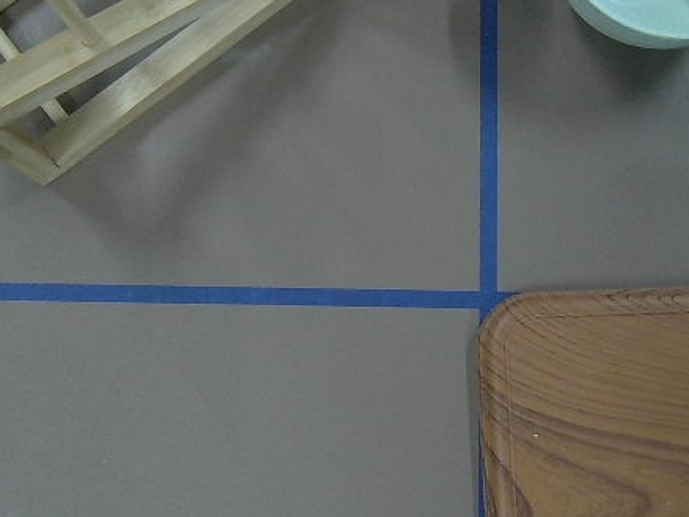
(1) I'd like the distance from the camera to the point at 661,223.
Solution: 16.2 inches
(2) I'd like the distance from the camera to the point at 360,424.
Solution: 15.9 inches
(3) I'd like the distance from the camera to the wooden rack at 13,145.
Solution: 14.3 inches
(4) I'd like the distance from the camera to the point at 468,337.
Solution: 16.0 inches
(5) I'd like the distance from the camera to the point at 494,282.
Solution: 16.2 inches
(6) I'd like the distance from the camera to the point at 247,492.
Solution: 15.7 inches
